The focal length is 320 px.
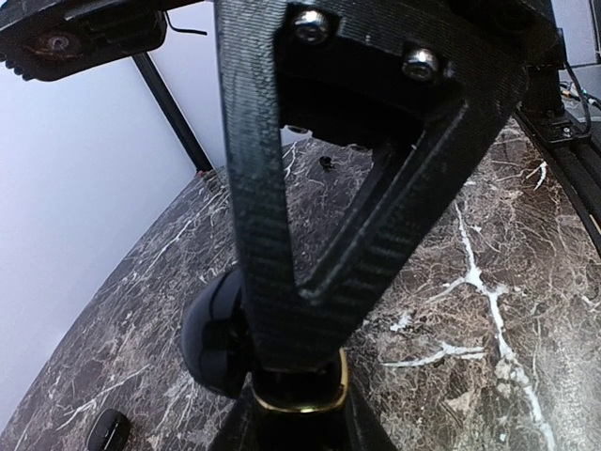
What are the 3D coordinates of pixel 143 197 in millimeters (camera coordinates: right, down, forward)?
(-343, -66, 684)

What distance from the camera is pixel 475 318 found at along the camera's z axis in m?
0.20

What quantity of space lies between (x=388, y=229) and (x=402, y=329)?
19.0 cm

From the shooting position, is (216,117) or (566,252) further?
(216,117)

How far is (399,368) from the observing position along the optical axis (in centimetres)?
19.6

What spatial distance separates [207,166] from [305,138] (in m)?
0.34

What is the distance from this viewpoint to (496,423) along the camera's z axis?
0.444 ft

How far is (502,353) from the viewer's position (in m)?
0.17

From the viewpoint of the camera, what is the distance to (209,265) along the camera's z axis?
1.359ft

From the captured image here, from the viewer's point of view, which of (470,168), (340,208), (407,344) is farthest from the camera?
(340,208)

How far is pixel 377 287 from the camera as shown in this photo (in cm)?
6.0

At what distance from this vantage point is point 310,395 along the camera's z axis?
0.200 ft

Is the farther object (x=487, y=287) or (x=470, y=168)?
(x=487, y=287)

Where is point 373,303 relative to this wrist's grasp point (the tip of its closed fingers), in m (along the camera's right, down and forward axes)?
(0.013, -0.039, -0.032)

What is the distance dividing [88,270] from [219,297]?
0.59 meters

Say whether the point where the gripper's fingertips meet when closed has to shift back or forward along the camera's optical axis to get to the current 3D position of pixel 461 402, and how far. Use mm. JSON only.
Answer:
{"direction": "forward", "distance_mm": 64}

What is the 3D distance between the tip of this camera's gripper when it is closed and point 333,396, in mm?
37

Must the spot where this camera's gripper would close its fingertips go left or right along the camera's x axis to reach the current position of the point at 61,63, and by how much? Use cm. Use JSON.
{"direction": "left", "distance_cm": 7.3}

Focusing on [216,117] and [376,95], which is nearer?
[376,95]

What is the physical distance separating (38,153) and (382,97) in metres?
0.65

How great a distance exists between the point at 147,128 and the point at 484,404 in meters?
0.82

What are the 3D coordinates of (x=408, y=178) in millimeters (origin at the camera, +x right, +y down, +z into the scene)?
(22, -9, 58)

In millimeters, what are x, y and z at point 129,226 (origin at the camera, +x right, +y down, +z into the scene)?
(-355, 0, 638)

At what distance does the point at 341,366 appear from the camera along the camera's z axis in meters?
0.07

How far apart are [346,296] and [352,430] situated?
35 millimetres

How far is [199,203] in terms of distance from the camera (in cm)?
62.2

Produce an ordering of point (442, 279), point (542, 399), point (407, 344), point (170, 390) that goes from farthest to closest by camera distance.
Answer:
point (170, 390), point (442, 279), point (407, 344), point (542, 399)
